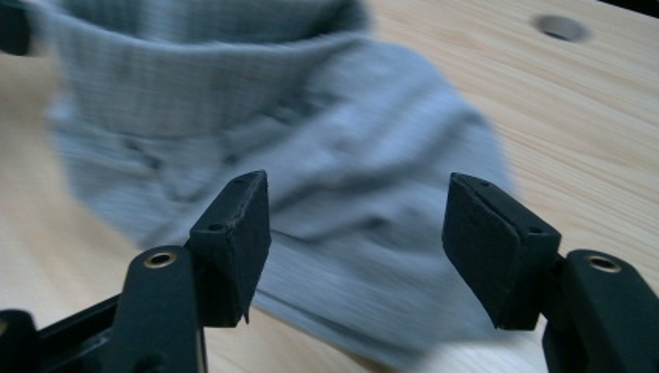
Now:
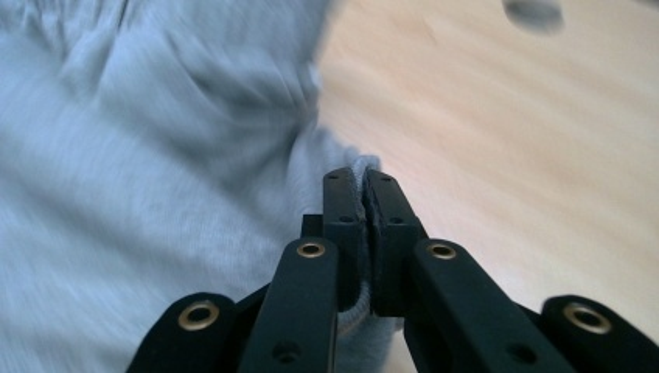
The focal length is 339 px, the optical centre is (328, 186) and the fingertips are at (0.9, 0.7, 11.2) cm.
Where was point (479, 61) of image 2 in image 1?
[520, 63]
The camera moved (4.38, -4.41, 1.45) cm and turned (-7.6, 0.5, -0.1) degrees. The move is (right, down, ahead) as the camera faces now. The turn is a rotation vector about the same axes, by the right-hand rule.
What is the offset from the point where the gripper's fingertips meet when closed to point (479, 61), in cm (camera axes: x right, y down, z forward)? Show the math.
Same point in image 1: (520, 63)
Lens distortion: small
Without the rotation = (520, 63) rotated by (7.6, -0.5, 0.1) degrees = (528, 10)
Parallax in y = 10 - 61 = -51 px
Pixels from centre = 10 - 186 = -176 px
Depth = (focal length · move down - pixels from centre · move ahead) / parallax = (339 · (-4.41) - (-176) · 1.45) / (-51) = (-1494.99 - (-255.2)) / (-51) = -1239.79 / (-51) = 24.3 cm
Right of the camera = (x - centre x) · depth / focal length = (479 - 328) · 24.3 / 339 = 10.8 cm
Down from the camera = (y - centre y) · depth / focal length = (61 - 186) · 24.3 / 339 = -9.0 cm
From the fingertips = (right, down, depth) - fingertips = (10.8, -9.0, 24.3) - (0.9, 0.7, 11.2) = (9.9, -9.7, 13.1) cm
Between the fingers? no
